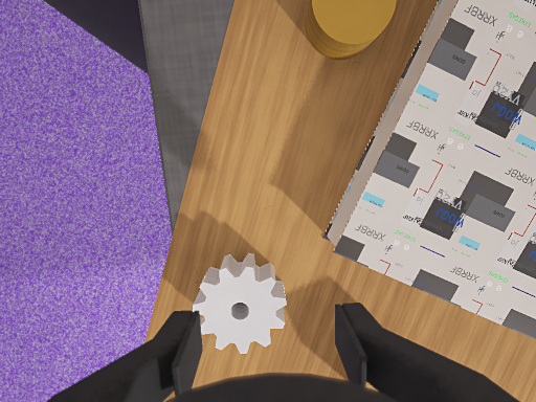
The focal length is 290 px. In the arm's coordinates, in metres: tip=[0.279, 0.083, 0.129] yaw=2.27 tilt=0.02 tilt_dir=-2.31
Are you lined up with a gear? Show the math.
Gear: pixel (245, 291)
Going straight down, the gripper lands at: (267, 288)
Error right in the picture ≈ -0.011 m
Error up in the picture ≈ -0.002 m
Picture right, in the arm's axes = (cos(yaw), sin(yaw)) = (cos(2.27), sin(2.27)) = (-0.644, 0.765)
Picture up, in the arm's axes = (-sin(yaw), cos(yaw)) = (-0.765, -0.644)
Move = error right × picture right + error up × picture up = -0.011 × (-0.644, 0.765) + (-0.002) × (-0.765, -0.644) = (0.009, -0.007) m
Goal = tip + move = (0.279, 0.083) + (0.009, -0.007) = (0.288, 0.076) m
Distance to move = √(0.009² + (-0.007)²) = 0.011 m
Lined up (within 0.02 m)? 0.011 < 0.02, so yes
